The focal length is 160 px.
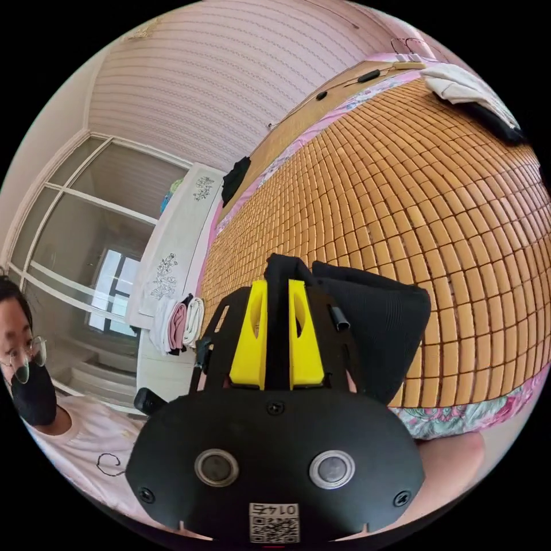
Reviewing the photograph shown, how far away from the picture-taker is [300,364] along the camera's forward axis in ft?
0.207

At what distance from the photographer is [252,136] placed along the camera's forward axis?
1222mm

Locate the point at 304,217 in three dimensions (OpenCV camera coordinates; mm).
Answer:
(74, -162, 396)

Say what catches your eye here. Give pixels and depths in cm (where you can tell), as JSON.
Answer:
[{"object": "power strip", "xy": [408, 65]}, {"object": "mat", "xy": [402, 189], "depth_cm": 19.8}, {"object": "black long sleeve", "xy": [373, 333]}, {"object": "floral sheet", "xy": [459, 416]}]

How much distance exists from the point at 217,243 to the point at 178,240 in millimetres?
456

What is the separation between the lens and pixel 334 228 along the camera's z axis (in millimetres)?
302

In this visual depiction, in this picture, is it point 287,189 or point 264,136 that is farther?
point 264,136

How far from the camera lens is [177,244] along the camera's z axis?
1.201 m

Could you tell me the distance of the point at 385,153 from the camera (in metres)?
0.229

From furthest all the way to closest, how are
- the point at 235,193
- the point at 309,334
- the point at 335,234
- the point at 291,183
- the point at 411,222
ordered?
the point at 235,193, the point at 291,183, the point at 335,234, the point at 411,222, the point at 309,334

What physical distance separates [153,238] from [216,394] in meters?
1.507

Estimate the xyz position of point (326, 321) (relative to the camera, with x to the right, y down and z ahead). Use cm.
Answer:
(2.7, 2.2, 8.2)

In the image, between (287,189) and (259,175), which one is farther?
(259,175)

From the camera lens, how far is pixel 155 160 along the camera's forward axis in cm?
123.1

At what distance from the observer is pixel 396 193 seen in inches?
8.11

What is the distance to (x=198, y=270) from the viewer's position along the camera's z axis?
4.117 feet

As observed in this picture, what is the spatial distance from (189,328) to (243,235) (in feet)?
1.783

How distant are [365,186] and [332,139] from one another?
11.88 inches
